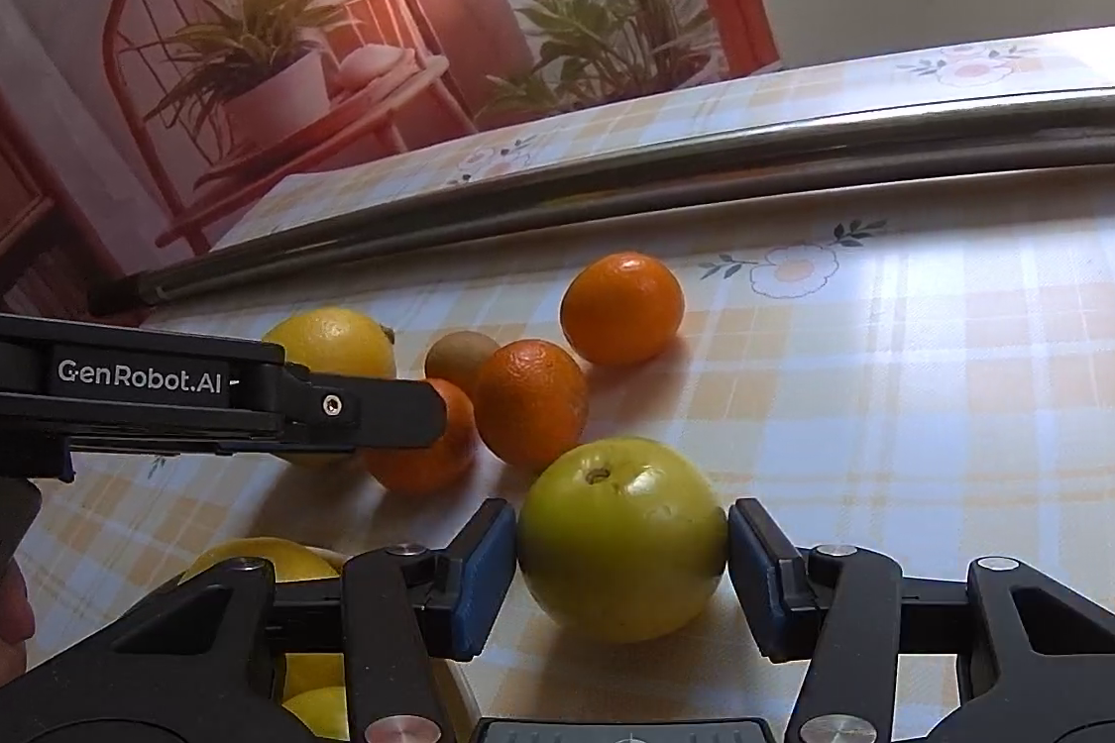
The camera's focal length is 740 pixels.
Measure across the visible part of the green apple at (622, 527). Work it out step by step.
True size ≈ 4.0 cm
Opposite edges: (622, 437), (622, 643)
Apparent size = 643 - 437 = 206 px
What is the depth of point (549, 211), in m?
0.323
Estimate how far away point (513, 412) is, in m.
0.209
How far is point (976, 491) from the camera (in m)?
0.162
